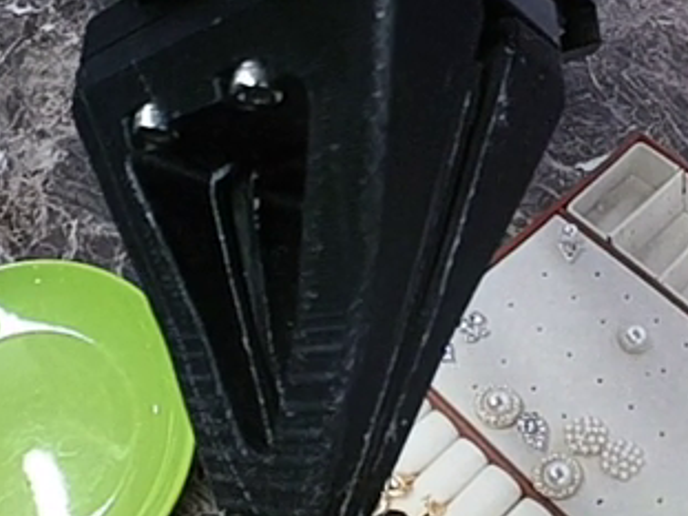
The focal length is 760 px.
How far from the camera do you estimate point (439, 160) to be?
0.298ft

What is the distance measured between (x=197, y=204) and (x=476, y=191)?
1.70 inches

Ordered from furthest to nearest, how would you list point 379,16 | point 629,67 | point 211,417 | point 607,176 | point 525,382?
point 629,67 → point 607,176 → point 525,382 → point 211,417 → point 379,16

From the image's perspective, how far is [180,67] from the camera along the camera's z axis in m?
0.10

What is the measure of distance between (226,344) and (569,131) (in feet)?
0.92

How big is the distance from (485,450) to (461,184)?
0.17 meters

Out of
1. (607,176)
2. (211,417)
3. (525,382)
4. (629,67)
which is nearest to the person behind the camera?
(211,417)

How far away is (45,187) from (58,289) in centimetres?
7.8

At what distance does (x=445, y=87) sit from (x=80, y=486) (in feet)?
0.75

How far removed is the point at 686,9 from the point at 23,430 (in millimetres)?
407

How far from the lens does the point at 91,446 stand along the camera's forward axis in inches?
10.67

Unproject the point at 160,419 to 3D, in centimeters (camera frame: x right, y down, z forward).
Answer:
(-6.6, 6.0, 26.9)

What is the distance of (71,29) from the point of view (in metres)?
0.43

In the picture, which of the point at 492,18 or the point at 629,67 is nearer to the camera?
the point at 492,18

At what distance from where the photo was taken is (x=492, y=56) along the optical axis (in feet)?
0.32

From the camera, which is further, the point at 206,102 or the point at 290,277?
the point at 290,277

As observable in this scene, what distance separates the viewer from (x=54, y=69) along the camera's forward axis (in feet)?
1.34

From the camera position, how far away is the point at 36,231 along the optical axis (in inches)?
13.31

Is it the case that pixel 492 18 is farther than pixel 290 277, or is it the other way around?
pixel 290 277

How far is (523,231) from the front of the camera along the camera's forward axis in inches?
11.41

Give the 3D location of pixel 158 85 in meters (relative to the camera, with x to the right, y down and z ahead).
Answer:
(-0.026, -0.024, 0.103)

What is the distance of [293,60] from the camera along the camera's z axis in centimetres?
8.9

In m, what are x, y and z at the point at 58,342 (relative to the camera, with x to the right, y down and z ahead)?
(-0.116, 0.037, 0.296)
